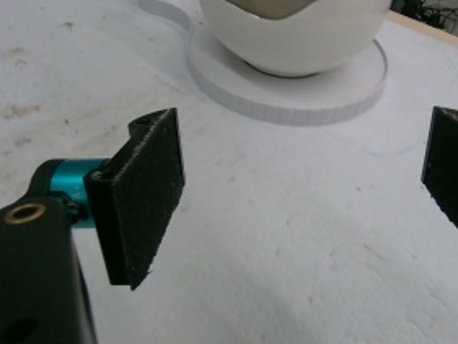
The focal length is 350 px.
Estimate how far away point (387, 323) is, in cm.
16.1
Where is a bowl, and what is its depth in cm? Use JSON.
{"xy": [295, 28], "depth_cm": 20.6}
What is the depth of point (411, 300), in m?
0.169
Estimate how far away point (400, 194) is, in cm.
21.5
